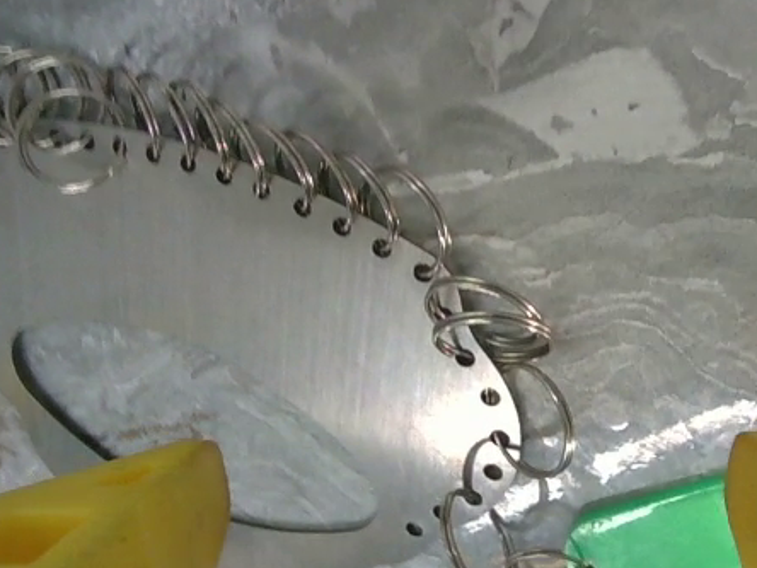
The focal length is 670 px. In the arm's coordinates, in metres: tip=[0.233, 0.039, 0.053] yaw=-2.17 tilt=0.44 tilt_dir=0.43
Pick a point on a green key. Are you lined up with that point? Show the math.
Green key: at (657, 548)
Going straight down, the gripper lands at: (556, 352)
Offset right in the picture ≈ 0.022 m
Offset up in the picture ≈ -0.037 m
Picture right, in the arm's axes = (cos(yaw), sin(yaw)) = (cos(-2.17), sin(-2.17)) = (-0.564, -0.826)
Picture up, in the arm's axes = (-sin(yaw), cos(yaw)) = (0.826, -0.564)
Move = offset right × picture right + offset up × picture up = 0.022 × (-0.564, -0.826) + (-0.037) × (0.826, -0.564) = (-0.043, 0.003) m
New position = tip + move = (0.233, 0.039) + (-0.043, 0.003) = (0.190, 0.042) m
Length of the move = √((-0.043)² + 0.003²) = 0.043 m
Lined up (within 0.02 m)? 0.043 ≥ 0.02, so no
